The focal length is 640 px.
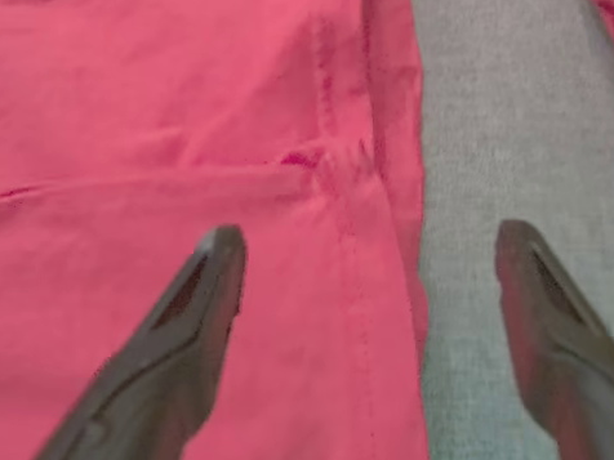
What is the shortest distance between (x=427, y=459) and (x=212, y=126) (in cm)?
11.1

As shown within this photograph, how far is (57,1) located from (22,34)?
19 millimetres

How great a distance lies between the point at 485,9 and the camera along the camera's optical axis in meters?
0.22

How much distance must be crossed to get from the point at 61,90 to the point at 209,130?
0.06m

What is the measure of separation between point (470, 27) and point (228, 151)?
0.10m

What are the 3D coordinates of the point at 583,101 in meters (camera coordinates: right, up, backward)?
(0.087, 0.041, -0.192)

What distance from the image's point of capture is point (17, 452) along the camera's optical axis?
0.16m

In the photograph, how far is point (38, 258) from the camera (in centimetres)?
17.8

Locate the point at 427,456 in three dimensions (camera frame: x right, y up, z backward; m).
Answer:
(0.028, -0.053, -0.149)

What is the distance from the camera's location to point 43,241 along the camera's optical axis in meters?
0.18

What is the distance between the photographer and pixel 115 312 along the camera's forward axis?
0.17m

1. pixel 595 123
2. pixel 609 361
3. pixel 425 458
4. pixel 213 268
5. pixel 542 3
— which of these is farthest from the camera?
pixel 542 3

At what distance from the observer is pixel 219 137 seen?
0.619 ft

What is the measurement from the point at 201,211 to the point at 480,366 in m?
0.08

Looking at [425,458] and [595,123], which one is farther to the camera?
[595,123]

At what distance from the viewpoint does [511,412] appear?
15.1 cm

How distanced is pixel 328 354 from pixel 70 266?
74 mm

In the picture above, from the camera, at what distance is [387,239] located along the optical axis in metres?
0.16

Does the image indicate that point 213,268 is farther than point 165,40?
No

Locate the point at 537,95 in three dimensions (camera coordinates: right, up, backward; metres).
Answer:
(0.073, 0.043, -0.195)

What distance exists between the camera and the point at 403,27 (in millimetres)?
212

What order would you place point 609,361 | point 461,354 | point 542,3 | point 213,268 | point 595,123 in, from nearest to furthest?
point 609,361
point 213,268
point 461,354
point 595,123
point 542,3

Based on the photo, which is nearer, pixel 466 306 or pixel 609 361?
pixel 609 361
